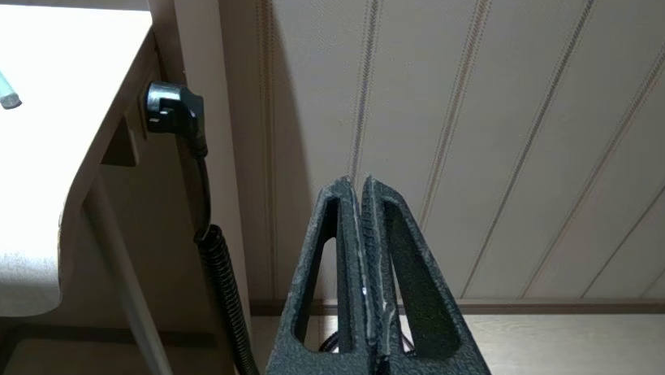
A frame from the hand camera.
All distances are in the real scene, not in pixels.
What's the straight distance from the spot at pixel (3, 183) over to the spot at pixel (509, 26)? Approximately 0.629m.
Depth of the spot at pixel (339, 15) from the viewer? Approximately 0.680m.
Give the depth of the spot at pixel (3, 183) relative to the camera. Approximately 0.274m.
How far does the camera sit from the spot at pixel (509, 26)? Approximately 0.705m.
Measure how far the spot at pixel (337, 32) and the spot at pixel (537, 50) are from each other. Approximately 0.276m.
